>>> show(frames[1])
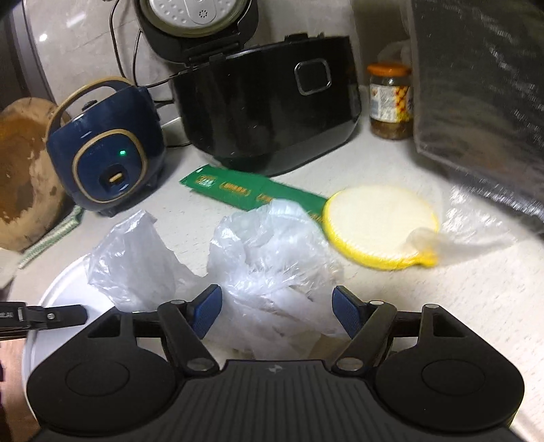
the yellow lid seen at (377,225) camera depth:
0.21 m
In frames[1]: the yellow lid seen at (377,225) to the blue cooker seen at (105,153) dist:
0.36 m
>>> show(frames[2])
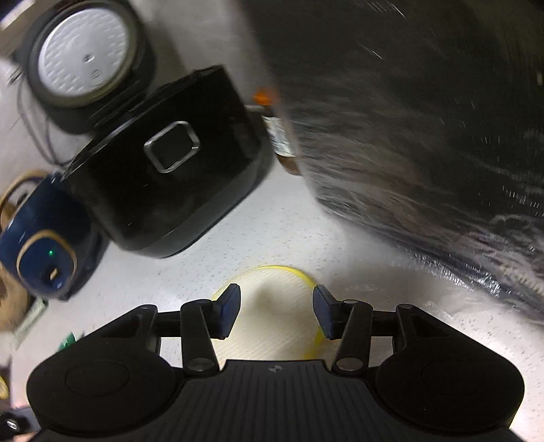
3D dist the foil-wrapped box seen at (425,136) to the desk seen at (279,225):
0.21 m
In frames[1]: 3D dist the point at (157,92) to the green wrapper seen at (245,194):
0.43 m
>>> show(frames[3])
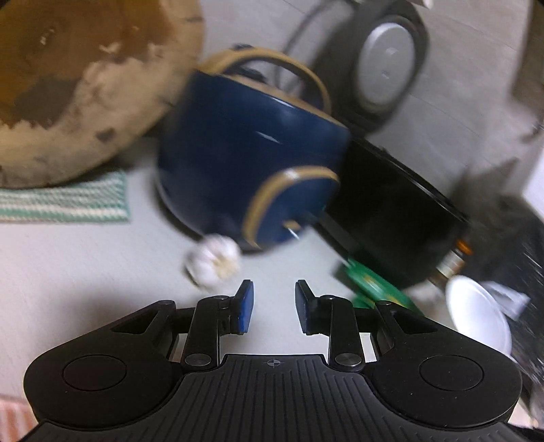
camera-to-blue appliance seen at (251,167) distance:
0.21 m
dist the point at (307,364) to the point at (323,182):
0.21 m
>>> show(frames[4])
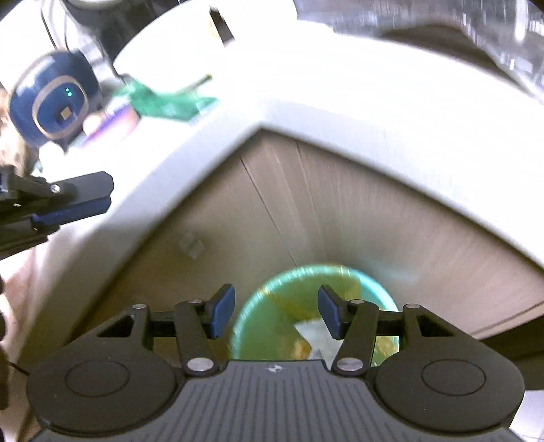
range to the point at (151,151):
0.23 m
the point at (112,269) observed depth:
0.22 m
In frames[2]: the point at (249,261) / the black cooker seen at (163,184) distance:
0.12 m
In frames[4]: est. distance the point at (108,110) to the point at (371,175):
0.53 m
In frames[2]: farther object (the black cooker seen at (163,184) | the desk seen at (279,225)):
The desk
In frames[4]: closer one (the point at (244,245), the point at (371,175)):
The point at (371,175)
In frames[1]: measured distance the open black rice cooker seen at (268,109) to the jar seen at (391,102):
0.19 m
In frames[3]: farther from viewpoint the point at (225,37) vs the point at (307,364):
The point at (225,37)
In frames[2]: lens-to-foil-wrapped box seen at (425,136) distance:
0.10 m
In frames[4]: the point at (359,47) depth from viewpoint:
0.26 m
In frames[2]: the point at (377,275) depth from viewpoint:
0.20 m
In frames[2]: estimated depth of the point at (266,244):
0.28 m
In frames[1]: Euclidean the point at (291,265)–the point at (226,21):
0.54 m
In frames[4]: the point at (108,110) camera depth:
0.41 m
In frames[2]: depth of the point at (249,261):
0.27 m
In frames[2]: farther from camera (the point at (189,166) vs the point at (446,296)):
The point at (189,166)
